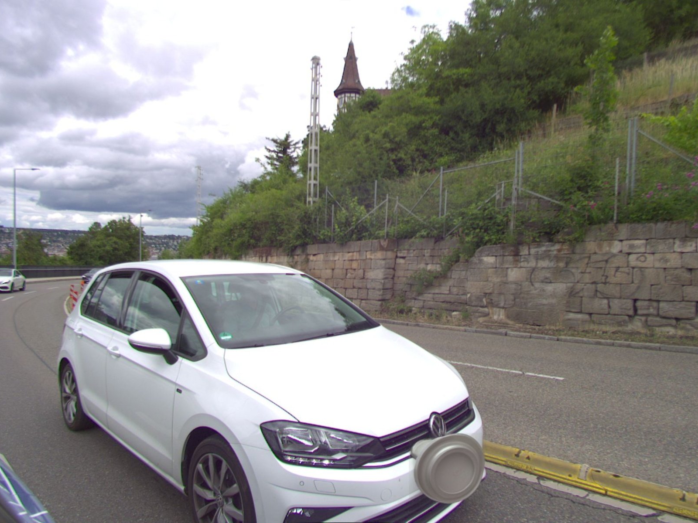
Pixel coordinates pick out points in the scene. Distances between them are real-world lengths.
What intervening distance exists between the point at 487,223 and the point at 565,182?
196 centimetres

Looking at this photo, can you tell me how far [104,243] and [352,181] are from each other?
65051 millimetres

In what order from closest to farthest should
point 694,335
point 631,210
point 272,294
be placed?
1. point 272,294
2. point 694,335
3. point 631,210

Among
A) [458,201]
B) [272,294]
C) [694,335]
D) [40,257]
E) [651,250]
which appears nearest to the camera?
[272,294]

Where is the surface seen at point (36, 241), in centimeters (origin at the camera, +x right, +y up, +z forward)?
(-3766, 237, 5234)

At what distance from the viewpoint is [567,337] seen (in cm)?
881

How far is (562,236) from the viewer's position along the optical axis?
33.7 feet

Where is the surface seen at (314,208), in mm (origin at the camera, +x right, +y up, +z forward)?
(-1233, 1841, 15554)

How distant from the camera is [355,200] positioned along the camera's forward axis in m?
14.6

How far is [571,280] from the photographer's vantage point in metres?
9.25

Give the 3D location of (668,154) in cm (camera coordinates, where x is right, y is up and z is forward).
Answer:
(763, 248, 1041)

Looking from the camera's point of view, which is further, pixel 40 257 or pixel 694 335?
pixel 40 257

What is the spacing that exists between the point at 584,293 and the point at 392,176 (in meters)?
10.8

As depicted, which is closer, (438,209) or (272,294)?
(272,294)

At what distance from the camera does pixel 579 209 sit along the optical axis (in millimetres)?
9356

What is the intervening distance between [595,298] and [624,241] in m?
1.24

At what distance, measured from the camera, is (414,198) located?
15944 millimetres

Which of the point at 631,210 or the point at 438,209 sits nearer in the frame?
the point at 631,210

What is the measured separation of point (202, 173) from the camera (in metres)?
34.1

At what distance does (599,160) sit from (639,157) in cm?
127

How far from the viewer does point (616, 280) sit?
8.67 metres

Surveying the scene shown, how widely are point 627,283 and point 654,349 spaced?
1338mm

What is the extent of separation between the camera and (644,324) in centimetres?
837
